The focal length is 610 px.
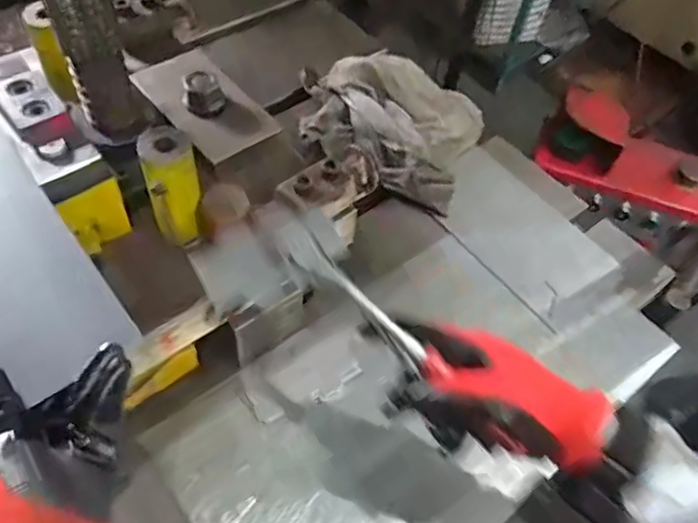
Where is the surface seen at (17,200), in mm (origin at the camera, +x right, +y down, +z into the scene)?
(-236, -43, 432)

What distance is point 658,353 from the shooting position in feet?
2.127

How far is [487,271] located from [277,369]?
0.880ft

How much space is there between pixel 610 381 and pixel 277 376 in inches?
13.18

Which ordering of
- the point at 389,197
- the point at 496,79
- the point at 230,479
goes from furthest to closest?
the point at 496,79 → the point at 389,197 → the point at 230,479

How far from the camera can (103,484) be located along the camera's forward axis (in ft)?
1.132

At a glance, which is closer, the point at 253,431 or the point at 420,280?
the point at 253,431

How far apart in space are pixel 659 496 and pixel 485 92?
2360 mm

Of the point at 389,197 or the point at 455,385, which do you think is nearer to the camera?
the point at 455,385

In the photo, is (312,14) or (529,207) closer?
(529,207)

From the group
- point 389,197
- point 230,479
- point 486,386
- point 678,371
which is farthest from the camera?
point 678,371

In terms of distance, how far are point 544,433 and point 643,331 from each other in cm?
34.6

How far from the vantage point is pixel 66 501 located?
0.308 m

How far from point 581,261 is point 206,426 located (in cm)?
45.2

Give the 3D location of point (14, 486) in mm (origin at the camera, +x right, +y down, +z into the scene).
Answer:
(-167, 112, 303)

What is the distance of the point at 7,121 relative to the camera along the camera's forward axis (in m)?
0.460

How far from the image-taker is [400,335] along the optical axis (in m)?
0.416

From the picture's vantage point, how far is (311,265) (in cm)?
43.7

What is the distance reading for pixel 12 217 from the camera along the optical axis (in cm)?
42.7

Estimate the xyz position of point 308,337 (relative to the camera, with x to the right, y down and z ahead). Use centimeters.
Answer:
(-3.9, 7.4, 59.3)

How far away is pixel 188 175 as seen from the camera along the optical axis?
479mm

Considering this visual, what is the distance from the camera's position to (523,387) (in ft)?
1.295

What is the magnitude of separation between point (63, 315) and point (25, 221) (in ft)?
0.244
